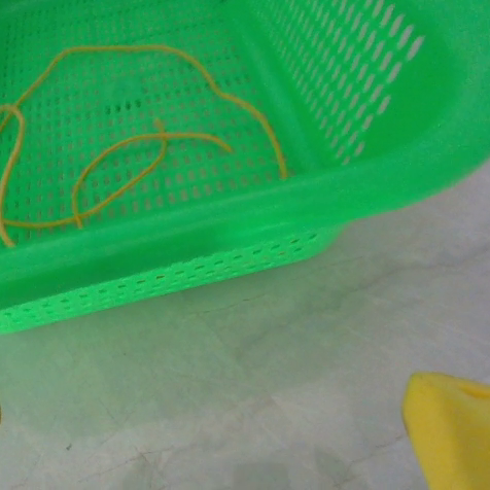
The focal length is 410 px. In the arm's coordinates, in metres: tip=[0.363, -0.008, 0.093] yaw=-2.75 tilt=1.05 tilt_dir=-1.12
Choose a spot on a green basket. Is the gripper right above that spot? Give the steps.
Green basket: pixel (178, 217)
Spot straight below the gripper: (219, 444)
Gap right in the picture: about -0.003 m
Gap up in the picture: about 0.036 m
Picture right, in the arm's axes = (cos(yaw), sin(yaw)) = (cos(-2.75), sin(-2.75)) = (-0.924, -0.382)
Picture up, in the arm's axes = (-sin(yaw), cos(yaw)) = (0.382, -0.924)
Move = gap right * picture right + gap up * picture up = -0.003 * (-0.924, -0.382) + 0.036 * (0.382, -0.924) = (0.017, -0.032) m
New position = tip + move = (0.363, -0.008) + (0.017, -0.032) = (0.380, -0.040) m
Length of the move = sqrt(0.017^2 + (-0.032)^2) = 0.036 m
Lined up (within 0.02 m)? 0.036 >= 0.02, so no
